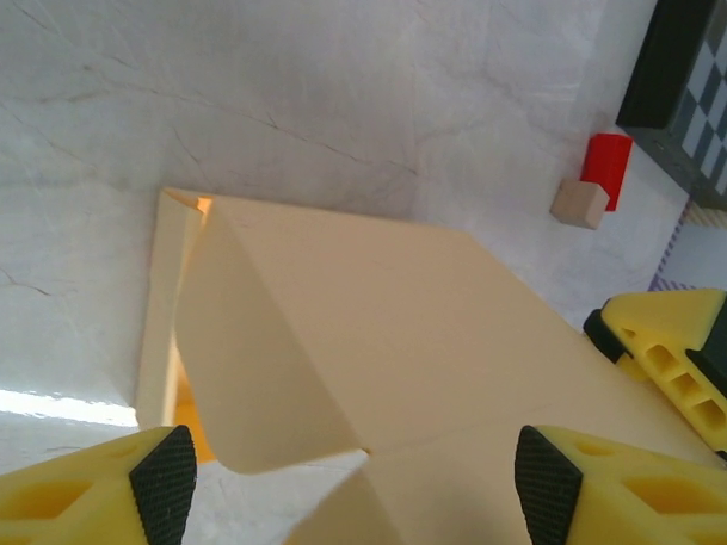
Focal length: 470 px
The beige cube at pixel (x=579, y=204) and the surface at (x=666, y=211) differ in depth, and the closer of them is the beige cube at pixel (x=579, y=204).
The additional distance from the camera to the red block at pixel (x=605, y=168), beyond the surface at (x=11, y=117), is 247 mm.
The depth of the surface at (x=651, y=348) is 182 mm.
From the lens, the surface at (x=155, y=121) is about 177 mm away.
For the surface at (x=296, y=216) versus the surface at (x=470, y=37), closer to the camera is the surface at (x=296, y=216).
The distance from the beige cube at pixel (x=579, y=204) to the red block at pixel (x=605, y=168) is 48 mm.
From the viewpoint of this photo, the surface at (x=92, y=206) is 170 mm away.
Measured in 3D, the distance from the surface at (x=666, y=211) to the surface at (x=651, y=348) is 482 mm.
